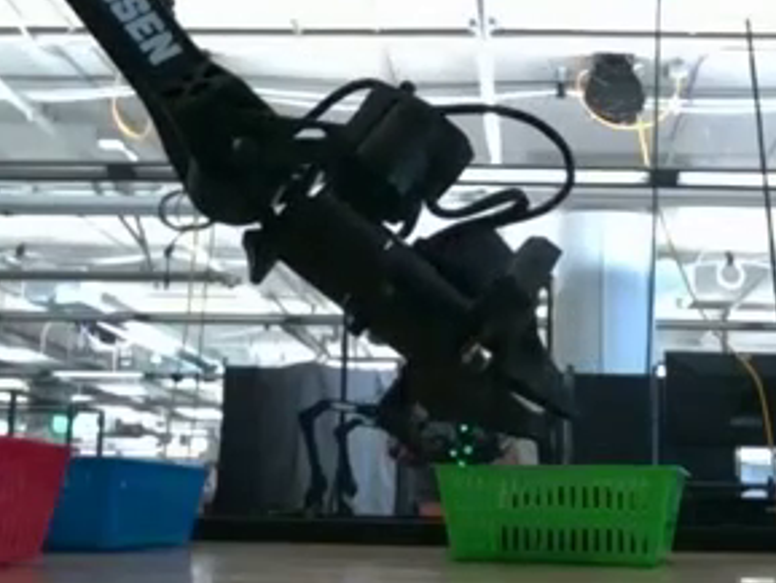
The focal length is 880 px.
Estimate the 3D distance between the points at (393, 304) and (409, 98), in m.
0.131
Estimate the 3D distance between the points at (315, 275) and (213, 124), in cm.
9.7
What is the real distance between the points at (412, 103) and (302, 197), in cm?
9.2
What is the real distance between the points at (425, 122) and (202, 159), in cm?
13.5
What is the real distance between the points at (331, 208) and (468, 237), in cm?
9.2
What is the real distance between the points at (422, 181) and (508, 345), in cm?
12.3
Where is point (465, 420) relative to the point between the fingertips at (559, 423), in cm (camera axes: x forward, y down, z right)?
0.0, -0.2, -6.1
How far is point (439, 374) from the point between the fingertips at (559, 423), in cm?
8.4
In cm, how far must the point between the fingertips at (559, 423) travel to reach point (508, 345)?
8.8
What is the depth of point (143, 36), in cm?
47.9
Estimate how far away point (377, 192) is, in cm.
52.8
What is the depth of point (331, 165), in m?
0.543
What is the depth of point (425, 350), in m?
0.523
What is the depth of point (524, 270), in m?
0.473
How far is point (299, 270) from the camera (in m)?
0.517
